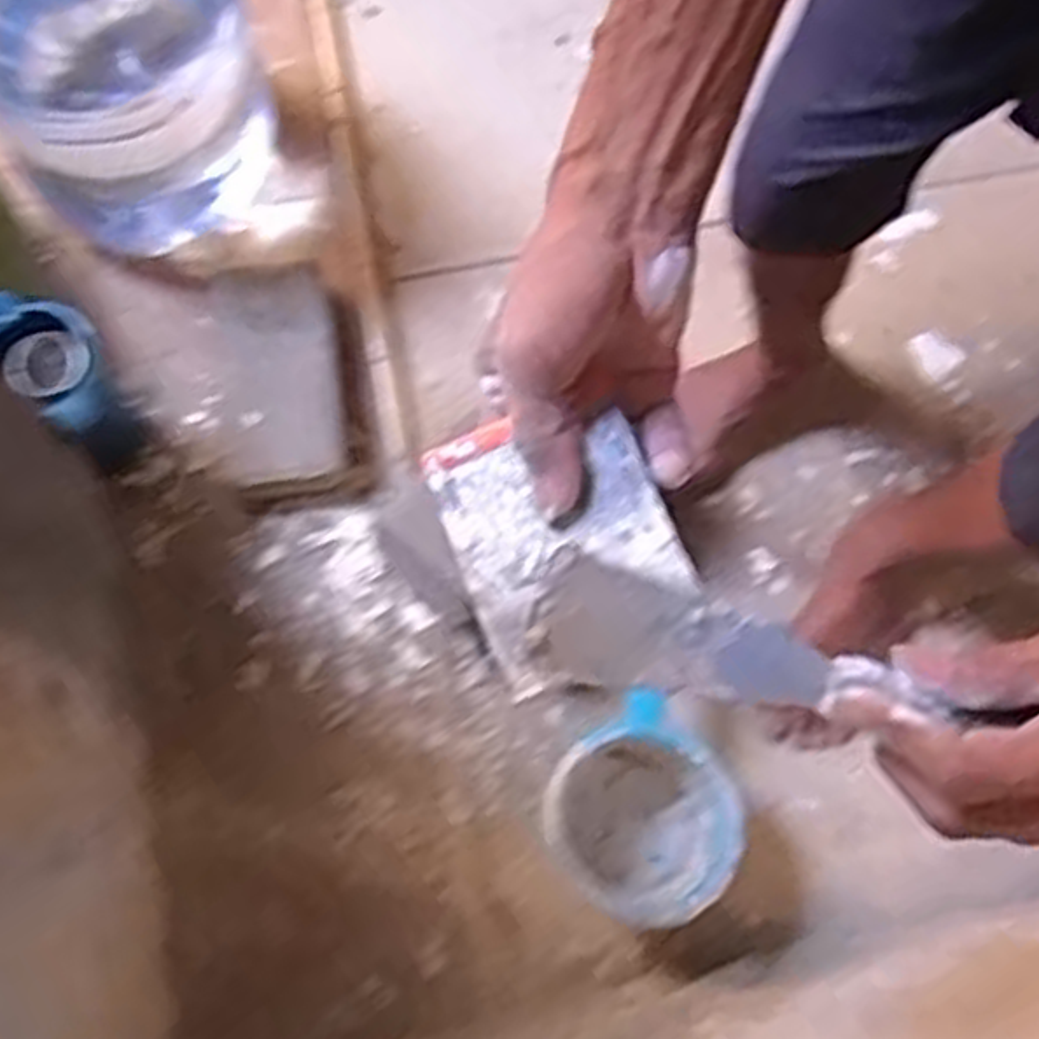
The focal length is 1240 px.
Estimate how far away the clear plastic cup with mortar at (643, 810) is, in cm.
99.0
